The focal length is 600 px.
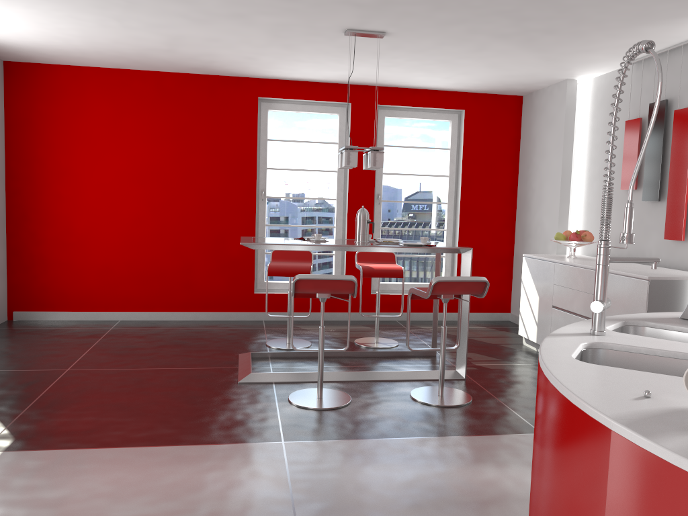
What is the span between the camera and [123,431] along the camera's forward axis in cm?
328

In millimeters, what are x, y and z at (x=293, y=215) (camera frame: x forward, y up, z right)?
(6620, 474, -556)

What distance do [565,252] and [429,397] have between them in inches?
110

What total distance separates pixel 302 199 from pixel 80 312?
2.62 meters

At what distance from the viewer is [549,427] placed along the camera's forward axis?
1467 millimetres

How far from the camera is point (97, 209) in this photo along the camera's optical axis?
6.16 meters

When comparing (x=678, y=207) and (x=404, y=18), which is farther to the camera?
(x=678, y=207)

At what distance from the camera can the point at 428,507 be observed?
2.56m

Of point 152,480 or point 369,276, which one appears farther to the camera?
point 369,276

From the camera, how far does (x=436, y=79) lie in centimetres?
610

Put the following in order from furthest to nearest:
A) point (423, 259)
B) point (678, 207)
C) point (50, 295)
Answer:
point (423, 259) > point (50, 295) > point (678, 207)

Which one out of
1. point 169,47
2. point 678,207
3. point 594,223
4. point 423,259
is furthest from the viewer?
point 423,259

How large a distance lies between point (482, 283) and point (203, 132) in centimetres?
370

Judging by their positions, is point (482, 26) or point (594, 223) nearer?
point (482, 26)

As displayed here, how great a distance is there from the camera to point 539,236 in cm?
636

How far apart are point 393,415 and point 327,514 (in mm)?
1264

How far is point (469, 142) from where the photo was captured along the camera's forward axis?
22.1 ft

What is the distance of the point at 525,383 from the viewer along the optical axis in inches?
176

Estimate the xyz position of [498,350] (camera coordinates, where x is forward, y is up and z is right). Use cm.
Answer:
(550, -85, 142)

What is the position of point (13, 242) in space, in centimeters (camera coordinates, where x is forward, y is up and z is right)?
(606, 15, -336)

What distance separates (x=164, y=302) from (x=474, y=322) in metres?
3.45

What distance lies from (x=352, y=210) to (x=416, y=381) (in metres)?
2.66

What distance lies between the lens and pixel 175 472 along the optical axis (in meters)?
2.81
